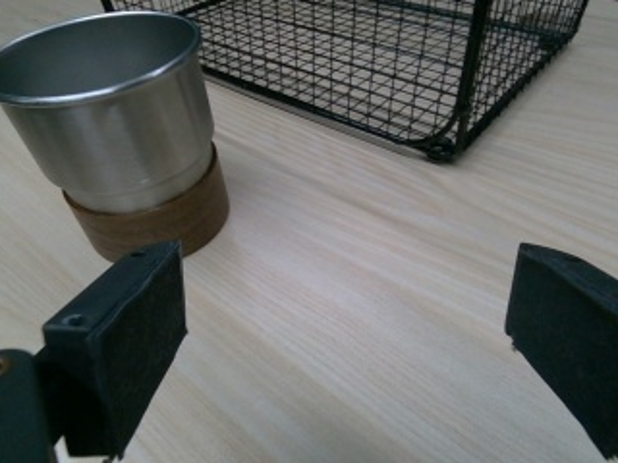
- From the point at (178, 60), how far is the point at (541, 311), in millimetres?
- Just about 129 mm.
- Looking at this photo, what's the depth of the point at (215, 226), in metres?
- The camera is 0.195 m from the point at (215, 226).
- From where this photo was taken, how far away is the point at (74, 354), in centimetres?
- About 6.0 cm from the camera.
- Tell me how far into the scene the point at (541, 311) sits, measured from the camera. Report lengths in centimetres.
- Around 8.4 cm.
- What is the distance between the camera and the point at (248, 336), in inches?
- Maybe 6.3 in.
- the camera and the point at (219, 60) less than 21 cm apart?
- no
